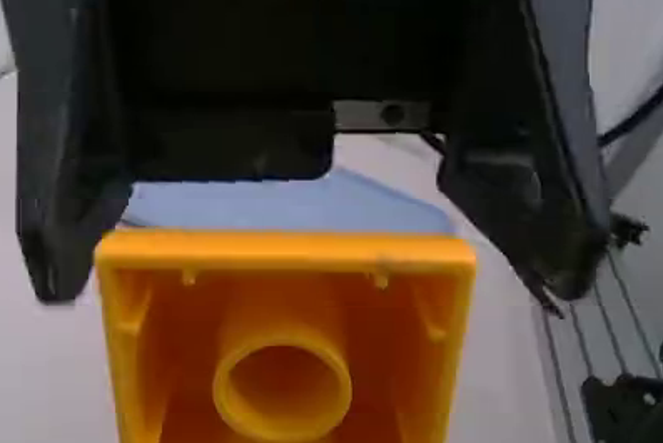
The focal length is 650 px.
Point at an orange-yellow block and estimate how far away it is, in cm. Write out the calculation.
Location: (283, 361)
Endpoints: (121, 442), (443, 442)
Size in the image = 443 - 121 = 322 px
True size ≈ 3.2 cm
Distance from the camera = focal length · true size / size in the image = 650 · 3.2 / 322 = 6.5 cm
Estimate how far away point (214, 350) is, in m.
0.066
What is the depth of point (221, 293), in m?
0.062
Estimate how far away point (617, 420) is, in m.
0.550
